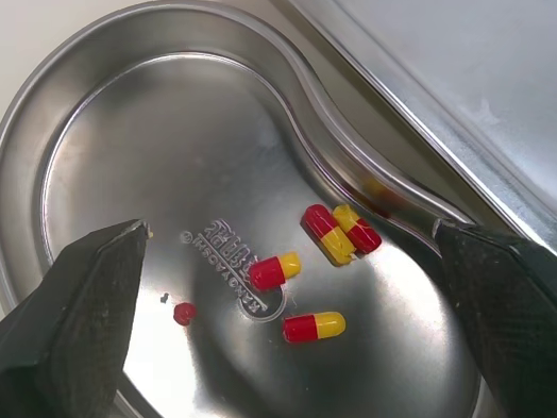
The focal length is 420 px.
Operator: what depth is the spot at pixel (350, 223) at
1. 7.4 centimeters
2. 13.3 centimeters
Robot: 2. 13.3 centimeters
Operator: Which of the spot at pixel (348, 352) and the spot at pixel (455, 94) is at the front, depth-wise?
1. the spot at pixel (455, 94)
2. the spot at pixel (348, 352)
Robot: 2. the spot at pixel (348, 352)
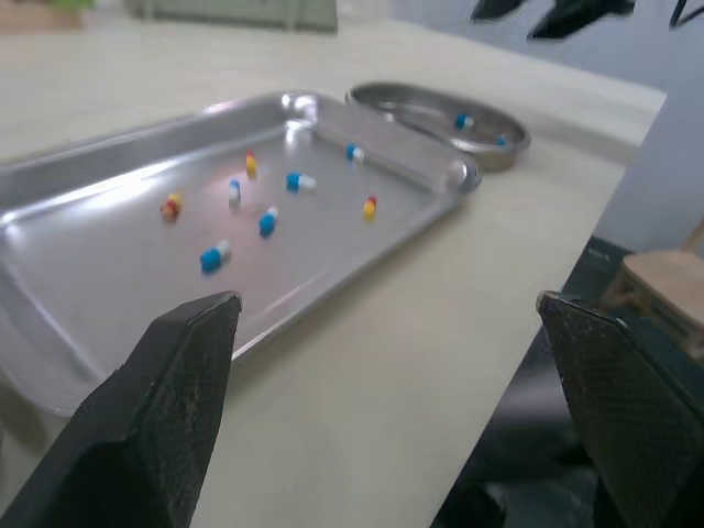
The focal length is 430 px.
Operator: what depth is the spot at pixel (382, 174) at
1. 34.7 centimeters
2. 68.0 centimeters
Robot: 1. 34.7 centimeters
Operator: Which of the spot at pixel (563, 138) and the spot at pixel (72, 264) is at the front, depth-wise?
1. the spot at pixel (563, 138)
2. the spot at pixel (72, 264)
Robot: 2. the spot at pixel (72, 264)
